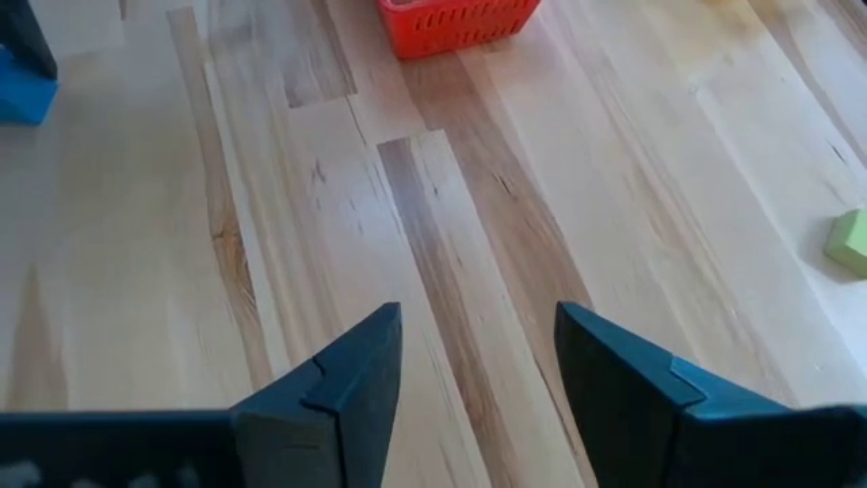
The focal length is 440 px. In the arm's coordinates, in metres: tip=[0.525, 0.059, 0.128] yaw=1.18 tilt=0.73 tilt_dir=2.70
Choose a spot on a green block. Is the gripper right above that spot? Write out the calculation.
Green block: pixel (847, 241)
Spot straight below the gripper: (451, 371)
Offset right in the picture: about 0.239 m
Offset up in the picture: about 0.075 m
Picture right, in the arm's axes = (cos(yaw), sin(yaw)) = (cos(1.18), sin(1.18)) = (0.381, 0.925)
Picture up, in the arm's axes = (-sin(yaw), cos(yaw)) = (-0.925, 0.381)
Move = offset right * picture right + offset up * picture up = 0.239 * (0.381, 0.925) + 0.075 * (-0.925, 0.381) = (0.022, 0.250) m
Target = tip + move = (0.525, 0.059) + (0.022, 0.250) = (0.547, 0.309) m
Distance to move = sqrt(0.022^2 + 0.250^2) = 0.251 m
Lined up (within 0.02 m)? 0.251 >= 0.02, so no
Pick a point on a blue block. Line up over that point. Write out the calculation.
Blue block: pixel (29, 90)
Spot straight below the gripper: (451, 371)
Offset right in the picture: about -0.245 m
Offset up in the picture: about 0.151 m
Picture right, in the arm's axes = (cos(yaw), sin(yaw)) = (cos(1.18), sin(1.18)) = (0.381, 0.925)
Picture up, in the arm's axes = (-sin(yaw), cos(yaw)) = (-0.925, 0.381)
Move = offset right * picture right + offset up * picture up = -0.245 * (0.381, 0.925) + 0.151 * (-0.925, 0.381) = (-0.233, -0.169) m
Target = tip + move = (0.525, 0.059) + (-0.233, -0.169) = (0.292, -0.110) m
Distance to move = sqrt((-0.233)^2 + (-0.169)^2) = 0.288 m
Lined up to begin with (within 0.02 m)? 0.288 >= 0.02, so no
